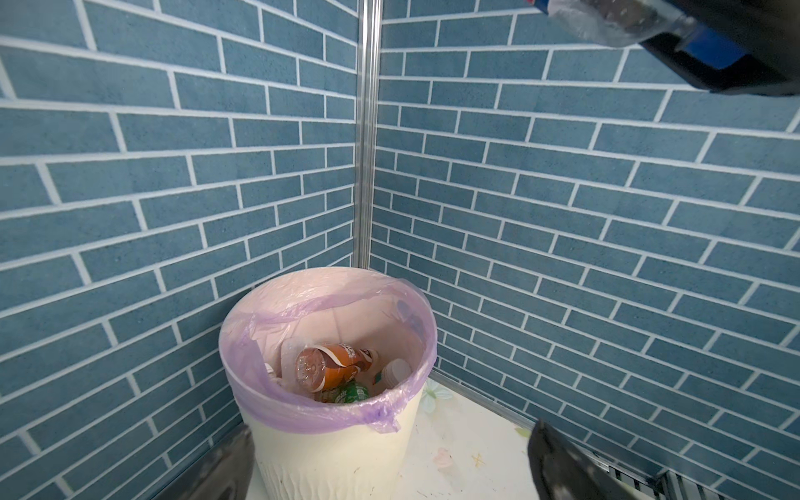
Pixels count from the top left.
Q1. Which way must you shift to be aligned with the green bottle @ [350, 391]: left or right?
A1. left

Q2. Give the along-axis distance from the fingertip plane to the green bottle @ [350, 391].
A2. 224 mm

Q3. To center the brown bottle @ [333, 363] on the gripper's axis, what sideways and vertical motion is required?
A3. 73 mm left, then 190 mm down

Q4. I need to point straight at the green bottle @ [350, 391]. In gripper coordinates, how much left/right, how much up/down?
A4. 51 mm left, then 231 mm down

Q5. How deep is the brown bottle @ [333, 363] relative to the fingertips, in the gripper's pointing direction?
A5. 233 mm

